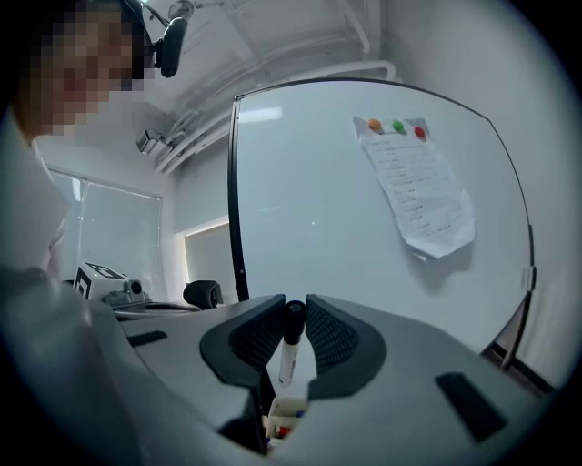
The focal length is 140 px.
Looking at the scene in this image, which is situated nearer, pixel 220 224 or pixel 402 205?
pixel 402 205

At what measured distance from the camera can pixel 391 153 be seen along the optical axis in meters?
0.20

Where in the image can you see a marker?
(287, 353)

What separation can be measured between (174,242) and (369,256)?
2614 millimetres

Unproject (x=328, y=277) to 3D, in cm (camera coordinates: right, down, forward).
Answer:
(5.3, 7.1, 19.8)

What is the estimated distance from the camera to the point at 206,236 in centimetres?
180.5

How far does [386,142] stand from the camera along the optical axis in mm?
209

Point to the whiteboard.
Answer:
(346,218)

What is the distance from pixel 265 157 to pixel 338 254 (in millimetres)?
211

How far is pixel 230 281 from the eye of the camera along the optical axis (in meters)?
1.63

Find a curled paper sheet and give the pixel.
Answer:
(420,196)

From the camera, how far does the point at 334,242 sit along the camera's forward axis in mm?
204

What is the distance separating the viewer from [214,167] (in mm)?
1694

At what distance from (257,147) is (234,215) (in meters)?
0.14

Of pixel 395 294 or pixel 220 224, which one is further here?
pixel 220 224

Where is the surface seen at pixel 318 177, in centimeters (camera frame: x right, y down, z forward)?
(4.2, -8.9, 22.0)

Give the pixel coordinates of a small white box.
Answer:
(285, 406)

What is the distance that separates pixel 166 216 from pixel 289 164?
255.5 centimetres

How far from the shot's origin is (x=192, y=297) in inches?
25.83

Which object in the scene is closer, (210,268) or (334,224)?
(334,224)

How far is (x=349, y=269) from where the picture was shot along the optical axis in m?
0.20
